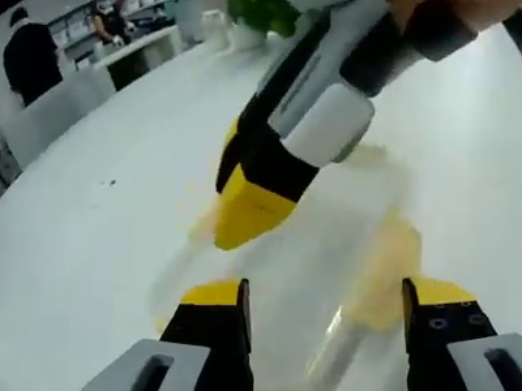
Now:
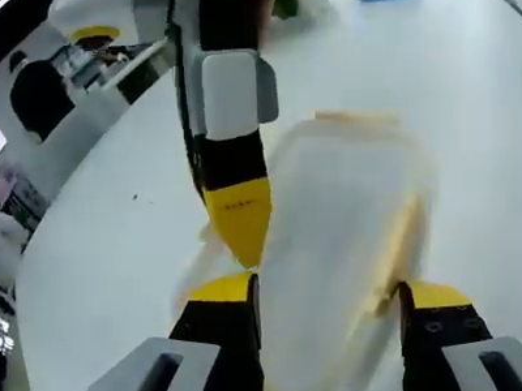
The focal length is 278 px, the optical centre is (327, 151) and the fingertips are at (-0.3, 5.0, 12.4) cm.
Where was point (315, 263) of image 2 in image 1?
[295, 275]
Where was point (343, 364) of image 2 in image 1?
[313, 369]
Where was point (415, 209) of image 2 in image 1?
[394, 232]
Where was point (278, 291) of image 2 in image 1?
[256, 297]
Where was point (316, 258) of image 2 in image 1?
[296, 270]
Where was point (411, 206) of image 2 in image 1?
[390, 229]
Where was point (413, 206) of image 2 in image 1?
[391, 230]
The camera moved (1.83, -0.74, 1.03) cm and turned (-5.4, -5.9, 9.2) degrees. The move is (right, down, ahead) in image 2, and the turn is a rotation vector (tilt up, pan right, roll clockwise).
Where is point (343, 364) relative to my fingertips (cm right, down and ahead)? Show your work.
Match in image 1: (313, 369)
Lens distortion: too large to triangulate
Estimated depth: about 13.6 cm
Right of the camera: about 1.0 cm
Down from the camera: about 13.4 cm
Offset = (right, down, depth) - fingertips = (1.0, 13.4, 13.6) - (-0.3, 5.0, 12.4) = (1.3, 8.4, 1.2) cm
Is that point where the fingertips would close? no
